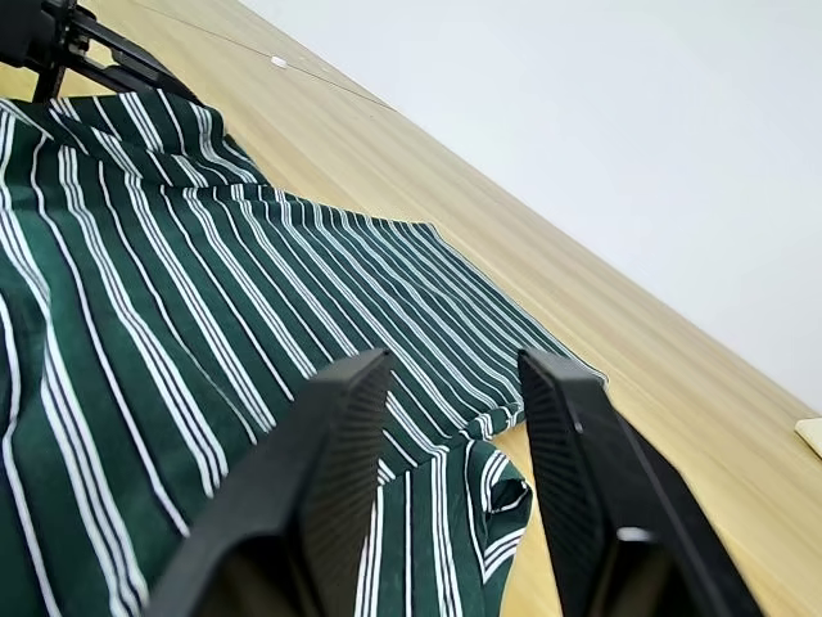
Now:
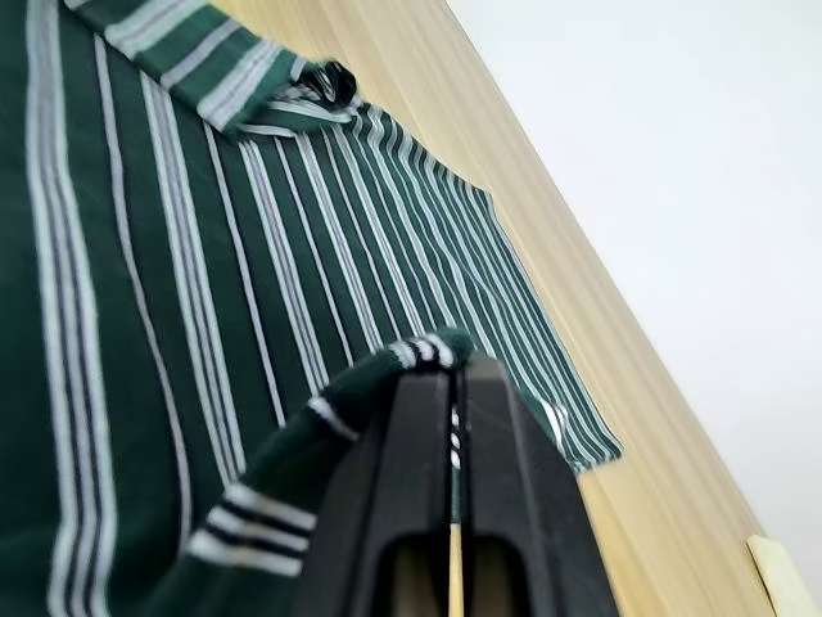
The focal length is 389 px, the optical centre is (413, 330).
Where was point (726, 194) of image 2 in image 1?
[627, 119]
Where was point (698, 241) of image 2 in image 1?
[622, 167]
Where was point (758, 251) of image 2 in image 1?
[676, 153]
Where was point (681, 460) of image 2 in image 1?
[678, 356]
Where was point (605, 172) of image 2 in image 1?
[522, 146]
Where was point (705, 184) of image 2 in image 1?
[606, 119]
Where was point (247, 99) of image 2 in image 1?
moved
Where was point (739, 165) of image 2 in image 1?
[626, 91]
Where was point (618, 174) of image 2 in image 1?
[532, 142]
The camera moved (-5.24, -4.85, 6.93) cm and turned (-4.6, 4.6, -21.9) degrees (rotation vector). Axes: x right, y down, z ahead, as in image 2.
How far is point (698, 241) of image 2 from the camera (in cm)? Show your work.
In image 1: (622, 167)
Lens distortion: small
Without the rotation = (622, 167) rotated by (4.6, -4.6, 21.9) degrees = (639, 222)
Disparity in x = 639 − 698 = -59 px
Pixels from centre = 639 − 413 = 226 px
Depth = (focal length × move right − pixels from centre × move ahead) / disparity = (389 × (-5.24) − 226 × 6.93) / (-59) = (-2038.36 − 1566.18) / (-59) = -3604.54 / (-59) = 61.1 cm
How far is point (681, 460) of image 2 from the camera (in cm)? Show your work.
In image 1: (678, 356)
Lens distortion: small
Without the rotation = (678, 356) rotated by (4.6, -4.6, 21.9) degrees = (612, 411)
Disparity in x = 612 − 681 = -69 px
Pixels from centre = 612 − 413 = 199 px
Depth = (focal length × move right − pixels from centre × move ahead) / disparity = (389 × (-5.24) − 199 × 6.93) / (-69) = (-2038.36 − 1379.07) / (-69) = -3417.43 / (-69) = 49.5 cm
